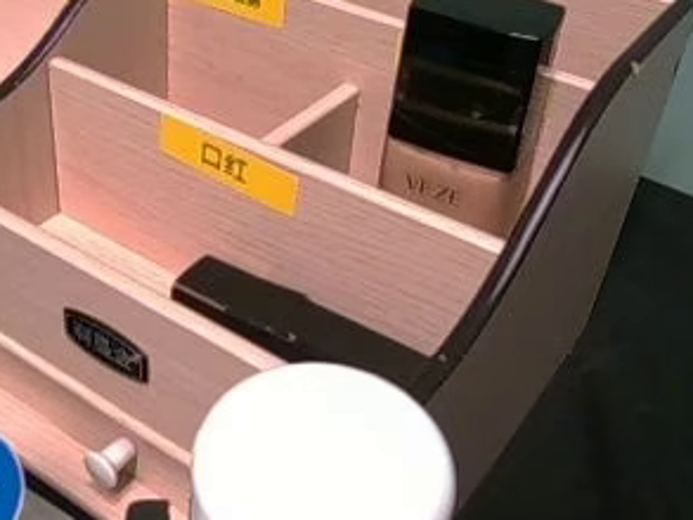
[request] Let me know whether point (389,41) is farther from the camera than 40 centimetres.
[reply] no
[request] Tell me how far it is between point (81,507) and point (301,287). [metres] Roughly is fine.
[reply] about 0.10 metres
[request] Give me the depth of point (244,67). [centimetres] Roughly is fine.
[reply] about 33 centimetres
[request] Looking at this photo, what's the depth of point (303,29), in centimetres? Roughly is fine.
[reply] about 31 centimetres
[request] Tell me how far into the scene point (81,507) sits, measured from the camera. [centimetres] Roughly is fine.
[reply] about 28 centimetres
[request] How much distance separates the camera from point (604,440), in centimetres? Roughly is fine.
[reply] about 33 centimetres
